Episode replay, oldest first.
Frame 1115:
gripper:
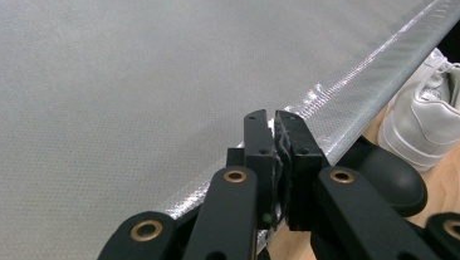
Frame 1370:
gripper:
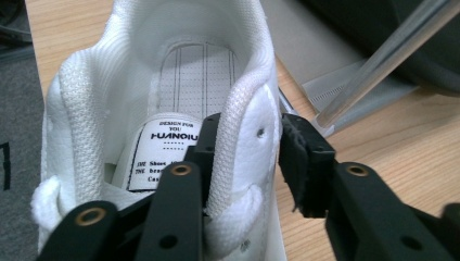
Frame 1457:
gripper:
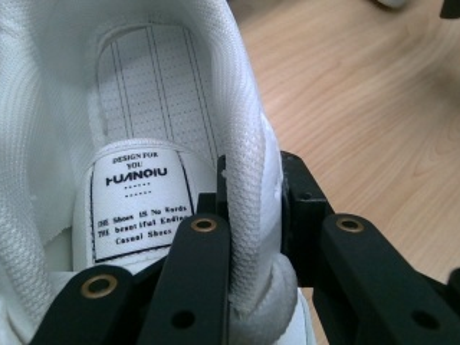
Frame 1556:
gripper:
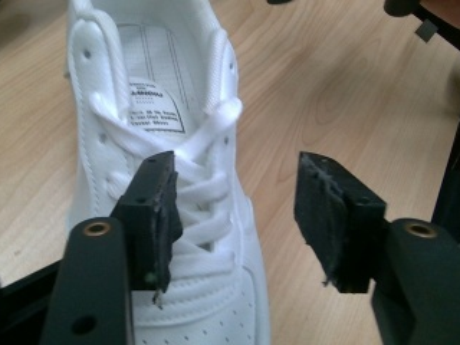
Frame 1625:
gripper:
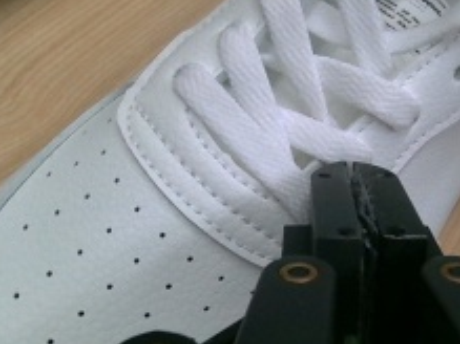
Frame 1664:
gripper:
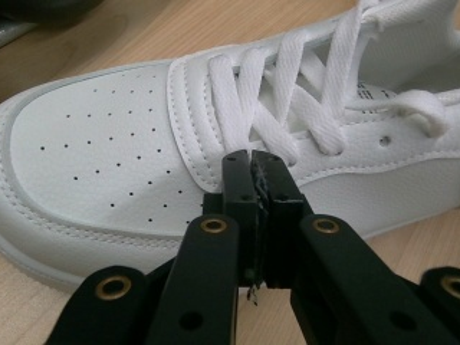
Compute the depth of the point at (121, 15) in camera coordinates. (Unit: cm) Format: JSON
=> {"result_cm": 20.6}
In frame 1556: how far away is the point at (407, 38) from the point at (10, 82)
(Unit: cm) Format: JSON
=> {"result_cm": 42.5}
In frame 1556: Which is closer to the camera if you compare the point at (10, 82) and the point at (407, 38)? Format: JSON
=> {"result": "point at (10, 82)"}
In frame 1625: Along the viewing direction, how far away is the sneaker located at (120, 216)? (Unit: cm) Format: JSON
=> {"result_cm": 12.9}
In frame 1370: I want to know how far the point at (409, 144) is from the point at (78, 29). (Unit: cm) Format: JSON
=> {"result_cm": 28.4}
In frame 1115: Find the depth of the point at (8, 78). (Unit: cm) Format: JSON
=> {"result_cm": 15.0}
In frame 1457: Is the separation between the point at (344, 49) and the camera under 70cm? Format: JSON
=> {"result": true}
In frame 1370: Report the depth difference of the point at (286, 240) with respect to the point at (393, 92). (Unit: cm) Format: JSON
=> {"result_cm": -4.8}
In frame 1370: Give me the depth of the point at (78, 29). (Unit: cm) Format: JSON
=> {"result_cm": 19.4}
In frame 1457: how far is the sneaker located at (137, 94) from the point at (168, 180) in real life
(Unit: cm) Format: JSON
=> {"result_cm": 6.1}
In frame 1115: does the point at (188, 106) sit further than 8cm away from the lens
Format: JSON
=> {"result": true}
